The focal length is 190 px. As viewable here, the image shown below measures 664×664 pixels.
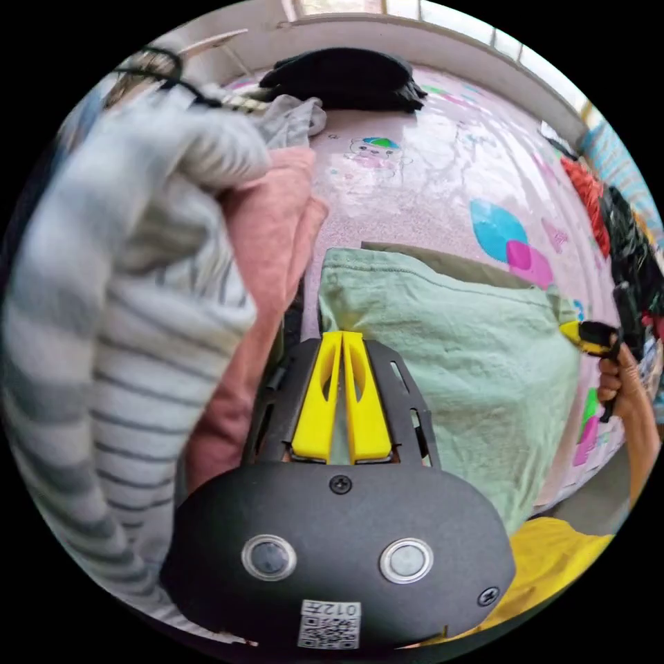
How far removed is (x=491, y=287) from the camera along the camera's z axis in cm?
17.1

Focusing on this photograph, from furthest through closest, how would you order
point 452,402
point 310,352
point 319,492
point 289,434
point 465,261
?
point 465,261
point 452,402
point 310,352
point 289,434
point 319,492

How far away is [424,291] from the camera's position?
0.15 metres

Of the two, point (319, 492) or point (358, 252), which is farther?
point (358, 252)

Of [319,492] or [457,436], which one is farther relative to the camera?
[457,436]

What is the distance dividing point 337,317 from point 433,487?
0.13 m

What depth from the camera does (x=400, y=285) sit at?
0.15 meters

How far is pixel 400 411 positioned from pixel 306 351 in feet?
0.18

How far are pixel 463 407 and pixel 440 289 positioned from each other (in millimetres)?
103

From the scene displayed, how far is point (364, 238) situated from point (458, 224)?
0.493 ft

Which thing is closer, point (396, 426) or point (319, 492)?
point (319, 492)

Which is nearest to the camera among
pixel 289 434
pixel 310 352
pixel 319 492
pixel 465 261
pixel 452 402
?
pixel 319 492

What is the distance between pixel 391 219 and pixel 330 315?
0.18 metres

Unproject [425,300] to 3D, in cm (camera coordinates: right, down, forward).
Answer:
(7.5, -3.1, 14.8)

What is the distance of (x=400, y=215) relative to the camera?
230 millimetres

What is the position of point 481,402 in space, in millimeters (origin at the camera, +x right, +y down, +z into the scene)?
(121, 53, 128)

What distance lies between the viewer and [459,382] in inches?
5.21

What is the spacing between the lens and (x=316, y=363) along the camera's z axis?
0.10 metres

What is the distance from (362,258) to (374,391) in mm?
120

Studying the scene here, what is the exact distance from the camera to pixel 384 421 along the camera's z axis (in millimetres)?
70

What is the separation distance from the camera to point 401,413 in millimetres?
72

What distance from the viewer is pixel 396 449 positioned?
0.06m

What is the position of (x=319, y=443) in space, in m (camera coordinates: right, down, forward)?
(-0.005, 0.037, 0.063)
